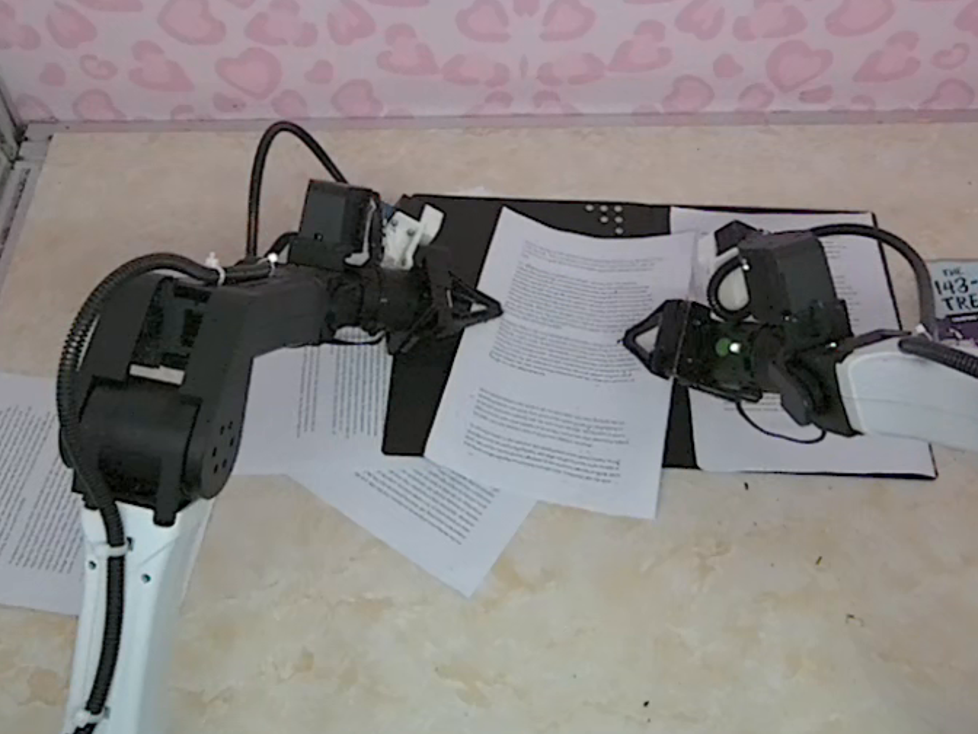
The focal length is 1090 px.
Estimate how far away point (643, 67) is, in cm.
121.8
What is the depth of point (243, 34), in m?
1.177
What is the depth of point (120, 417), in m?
0.632
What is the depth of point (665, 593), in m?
0.894
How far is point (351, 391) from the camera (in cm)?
101.5
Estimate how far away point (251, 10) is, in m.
1.154
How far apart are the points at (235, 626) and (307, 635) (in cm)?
6.0
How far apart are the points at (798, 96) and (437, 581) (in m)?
0.694
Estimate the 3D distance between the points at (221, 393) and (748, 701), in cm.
49.6
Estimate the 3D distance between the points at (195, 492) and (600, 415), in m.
0.444
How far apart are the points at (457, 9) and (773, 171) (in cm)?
39.0
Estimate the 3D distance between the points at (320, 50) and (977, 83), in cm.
74.6
